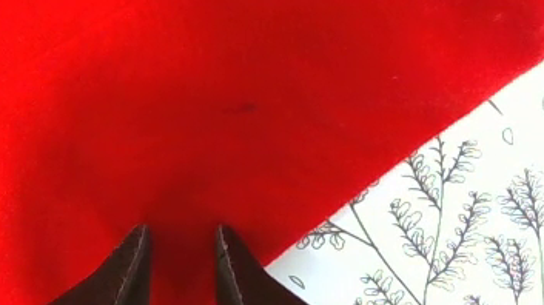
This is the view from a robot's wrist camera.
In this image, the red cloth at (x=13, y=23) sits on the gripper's left.
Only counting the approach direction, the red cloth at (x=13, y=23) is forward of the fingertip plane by 31 millimetres.
